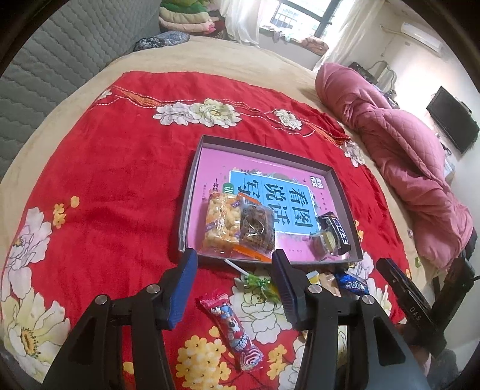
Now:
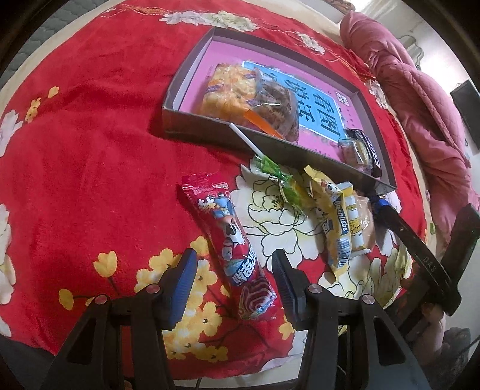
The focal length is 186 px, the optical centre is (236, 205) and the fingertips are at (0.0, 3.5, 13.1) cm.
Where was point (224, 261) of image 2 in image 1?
[229, 340]
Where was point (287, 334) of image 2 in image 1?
[273, 376]
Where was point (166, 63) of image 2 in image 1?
[169, 186]
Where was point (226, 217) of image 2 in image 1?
[228, 318]
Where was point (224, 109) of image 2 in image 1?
[220, 244]
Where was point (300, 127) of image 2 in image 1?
[277, 235]
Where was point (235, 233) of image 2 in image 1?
[234, 326]
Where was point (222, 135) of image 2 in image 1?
[220, 262]
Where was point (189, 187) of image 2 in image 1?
[204, 301]
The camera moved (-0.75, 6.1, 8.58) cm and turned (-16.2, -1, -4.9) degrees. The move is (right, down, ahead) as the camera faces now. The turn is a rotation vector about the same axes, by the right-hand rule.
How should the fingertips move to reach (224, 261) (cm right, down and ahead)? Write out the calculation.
Same point in image 1: (229, 340)
Lens distortion: too large to triangulate
Estimated depth ≈ 11.7 cm
Right of the camera ≈ -0.8 cm
Down from the camera ≈ 3.7 cm
Offset = (right, down, depth) − fingertips = (-0.8, 3.7, 11.7) − (0.0, 3.5, 13.1) = (-0.8, 0.2, -1.4) cm
Would closing now pinch that exact spot? yes
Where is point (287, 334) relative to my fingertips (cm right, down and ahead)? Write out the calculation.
Same point in image 1: (273, 376)
Lens distortion: too large to triangulate
Estimated depth ≈ 11.7 cm
Right of the camera ≈ 4.0 cm
Down from the camera ≈ 10.3 cm
Offset = (right, down, depth) − fingertips = (4.0, 10.3, 11.7) − (0.0, 3.5, 13.1) = (4.0, 6.8, -1.4) cm
Would closing now pinch that exact spot? no
